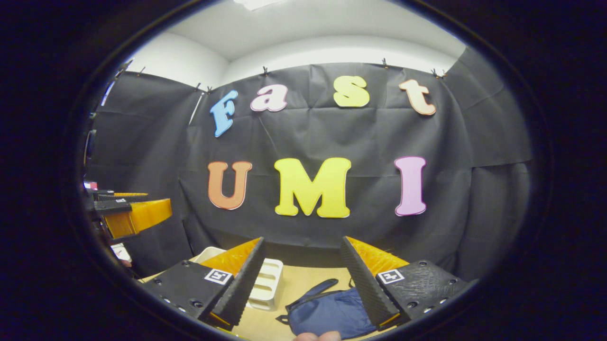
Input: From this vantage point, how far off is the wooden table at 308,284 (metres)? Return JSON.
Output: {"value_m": 0.57}
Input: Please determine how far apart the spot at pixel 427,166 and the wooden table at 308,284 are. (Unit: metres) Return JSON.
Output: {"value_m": 0.82}
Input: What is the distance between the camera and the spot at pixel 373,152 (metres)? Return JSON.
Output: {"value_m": 0.62}
